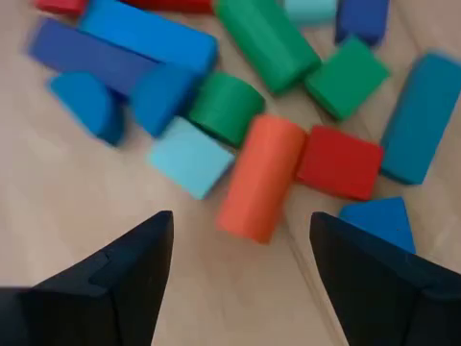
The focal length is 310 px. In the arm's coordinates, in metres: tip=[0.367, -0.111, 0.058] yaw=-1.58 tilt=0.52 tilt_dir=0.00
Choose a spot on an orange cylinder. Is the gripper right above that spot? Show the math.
Orange cylinder: pixel (260, 175)
Where the gripper would land: (237, 230)
Gap right in the image ~ 0.011 m
Gap up in the image ~ 0.026 m
Image right, in the arm's axes = (cos(yaw), sin(yaw)) = (cos(-1.58), sin(-1.58)) = (-0.009, -1.000)
Image up, in the arm's axes = (-sin(yaw), cos(yaw)) = (1.000, -0.009)
Move = gap right * image right + gap up * image up = 0.011 * (-0.009, -1.000) + 0.026 * (1.000, -0.009) = (0.026, -0.011) m
Target = tip + move = (0.367, -0.111) + (0.026, -0.011) = (0.393, -0.122) m
Distance to move = sqrt(0.026**2 + (-0.011)**2) = 0.028 m
Lined up (within 0.02 m)? 0.028 >= 0.02, so no
